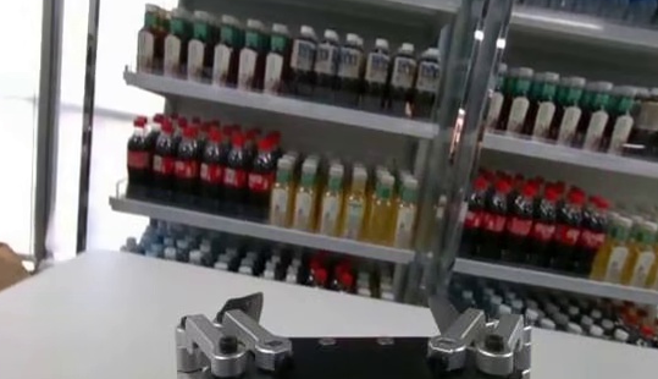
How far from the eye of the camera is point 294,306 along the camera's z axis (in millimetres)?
549

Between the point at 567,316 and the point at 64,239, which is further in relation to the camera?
the point at 64,239

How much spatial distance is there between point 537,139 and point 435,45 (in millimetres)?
431

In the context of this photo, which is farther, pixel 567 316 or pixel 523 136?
pixel 567 316

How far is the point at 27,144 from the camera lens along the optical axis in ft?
6.100

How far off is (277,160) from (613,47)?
1.018 meters

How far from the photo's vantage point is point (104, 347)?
15.55 inches

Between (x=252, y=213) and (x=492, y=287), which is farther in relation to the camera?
(x=492, y=287)

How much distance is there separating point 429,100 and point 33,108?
1782 mm

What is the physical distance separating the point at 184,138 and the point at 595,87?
1162mm

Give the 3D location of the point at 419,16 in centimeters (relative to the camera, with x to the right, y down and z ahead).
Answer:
(26.7, -50.9, 120.6)

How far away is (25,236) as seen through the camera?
193.3 cm

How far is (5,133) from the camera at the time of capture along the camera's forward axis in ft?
6.082

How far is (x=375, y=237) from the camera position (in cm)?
116.8

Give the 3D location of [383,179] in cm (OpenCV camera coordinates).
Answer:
(15.6, -2.9, 115.1)

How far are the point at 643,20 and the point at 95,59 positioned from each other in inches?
58.07

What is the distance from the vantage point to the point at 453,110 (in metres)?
1.034

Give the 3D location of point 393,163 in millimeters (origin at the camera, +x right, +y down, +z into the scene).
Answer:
(234, -94, 1471)

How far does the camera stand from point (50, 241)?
191.6cm

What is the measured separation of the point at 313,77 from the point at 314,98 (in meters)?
0.058

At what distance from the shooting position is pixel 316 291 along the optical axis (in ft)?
1.989

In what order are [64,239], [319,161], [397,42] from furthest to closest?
[64,239]
[397,42]
[319,161]

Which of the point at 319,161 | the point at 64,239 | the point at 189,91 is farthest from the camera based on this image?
the point at 64,239
